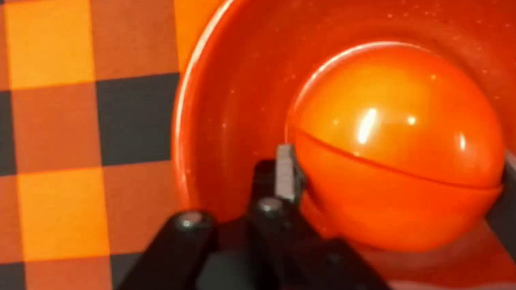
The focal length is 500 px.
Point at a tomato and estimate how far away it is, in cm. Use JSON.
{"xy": [400, 145], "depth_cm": 14.2}
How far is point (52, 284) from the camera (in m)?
0.233
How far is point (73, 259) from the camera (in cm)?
23.3
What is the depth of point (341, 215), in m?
0.150
